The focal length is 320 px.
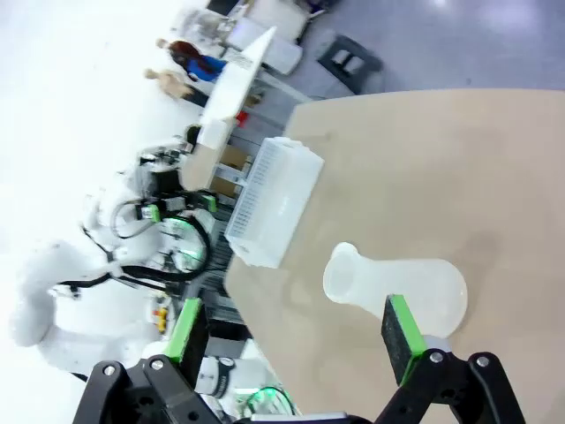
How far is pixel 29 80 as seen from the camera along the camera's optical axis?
3.34 meters

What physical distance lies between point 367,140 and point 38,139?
196.73 inches

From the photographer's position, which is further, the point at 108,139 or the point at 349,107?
the point at 108,139

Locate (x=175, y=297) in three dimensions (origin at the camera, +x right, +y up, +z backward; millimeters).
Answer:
(-717, -525, -1954)

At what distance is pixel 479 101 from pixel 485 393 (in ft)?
1.46

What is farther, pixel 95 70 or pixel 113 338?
pixel 95 70

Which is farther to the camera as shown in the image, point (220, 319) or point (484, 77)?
point (220, 319)

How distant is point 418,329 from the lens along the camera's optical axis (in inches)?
4.29

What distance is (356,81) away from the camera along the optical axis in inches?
86.43

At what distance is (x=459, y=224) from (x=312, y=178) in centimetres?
37.3

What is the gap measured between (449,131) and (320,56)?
1.92 meters

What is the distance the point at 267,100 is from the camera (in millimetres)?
4141

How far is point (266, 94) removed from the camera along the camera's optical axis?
14.020ft

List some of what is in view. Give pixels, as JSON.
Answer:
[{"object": "frosted white conical flask", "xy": [396, 288]}, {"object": "white mesh basket", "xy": [269, 202]}]

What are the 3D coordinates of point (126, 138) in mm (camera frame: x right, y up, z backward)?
(-2337, 1157, -4211)

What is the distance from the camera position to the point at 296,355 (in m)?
0.56

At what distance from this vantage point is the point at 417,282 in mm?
293

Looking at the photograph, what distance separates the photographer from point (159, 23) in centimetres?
392.5
